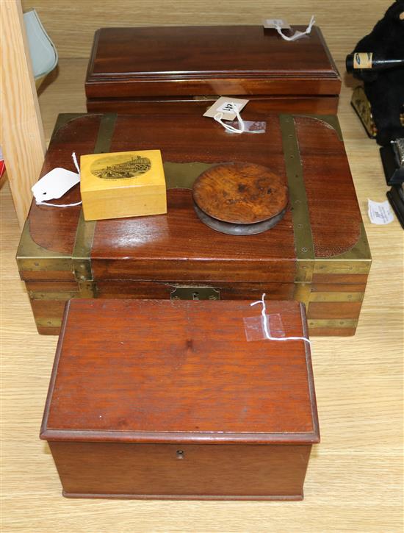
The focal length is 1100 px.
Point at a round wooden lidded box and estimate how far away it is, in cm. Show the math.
Location: (239, 198)
Endpoints: (192, 195), (287, 201)
Apparent span = sqrt((287 - 192)^2 + (201 - 195)^2) = 95 px
Actual span ≈ 11.0 cm
Distance = focal length * actual span / apparent span = 1100 * 11.0 / 95 = 127.4 cm
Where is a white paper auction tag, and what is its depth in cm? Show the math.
Location: (54, 184)
Endpoints: (34, 195), (77, 173)
Apparent span = sqrt((77 - 34)^2 + (195 - 173)^2) = 48 px
Actual span ≈ 5.8 cm
Distance = focal length * actual span / apparent span = 1100 * 5.8 / 48 = 132.9 cm
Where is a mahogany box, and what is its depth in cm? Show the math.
Location: (193, 246)
Endpoints: (26, 226), (361, 220)
Apparent span = sqrt((361 - 26)^2 + (226 - 220)^2) = 335 px
Actual span ≈ 38.8 cm
Distance = focal length * actual span / apparent span = 1100 * 38.8 / 335 = 127.4 cm
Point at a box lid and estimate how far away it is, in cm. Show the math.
Location: (179, 374)
Endpoints: (53, 372), (311, 378)
Apparent span = sqrt((311 - 53)^2 + (378 - 372)^2) = 258 px
Actual span ≈ 26.7 cm
Distance = focal length * actual span / apparent span = 1100 * 26.7 / 258 = 113.8 cm
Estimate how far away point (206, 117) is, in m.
1.439
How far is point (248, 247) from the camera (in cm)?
124.6
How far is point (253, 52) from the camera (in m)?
1.519
